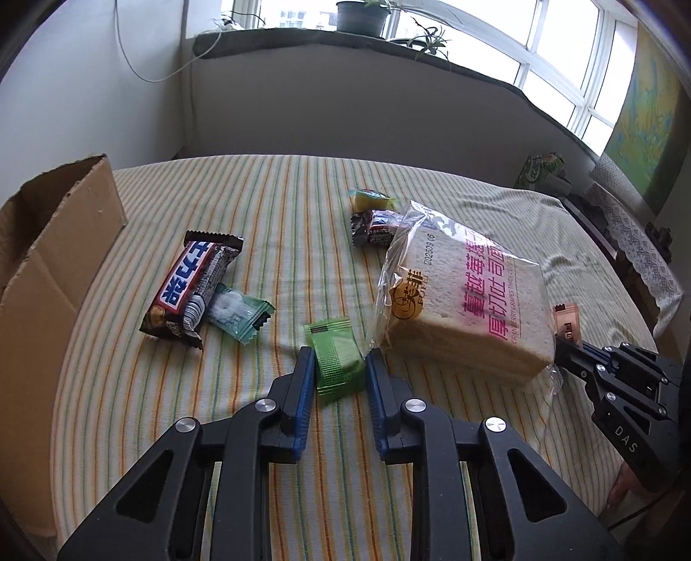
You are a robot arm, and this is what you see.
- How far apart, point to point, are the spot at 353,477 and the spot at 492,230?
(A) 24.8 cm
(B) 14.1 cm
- (A) 24.8 cm
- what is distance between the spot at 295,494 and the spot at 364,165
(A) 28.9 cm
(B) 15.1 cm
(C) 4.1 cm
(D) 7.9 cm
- (A) 28.9 cm
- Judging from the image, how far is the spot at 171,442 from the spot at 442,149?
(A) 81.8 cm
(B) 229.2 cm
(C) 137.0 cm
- (A) 81.8 cm
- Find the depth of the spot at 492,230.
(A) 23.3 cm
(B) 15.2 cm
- (A) 23.3 cm
